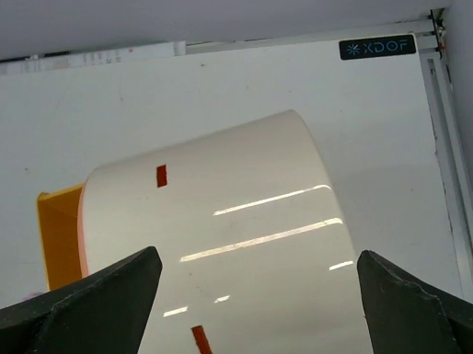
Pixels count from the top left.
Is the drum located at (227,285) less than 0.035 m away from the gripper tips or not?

No

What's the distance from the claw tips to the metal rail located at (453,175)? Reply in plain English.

The gap from the gripper tips to the metal rail located at (453,175) is around 0.438 m.

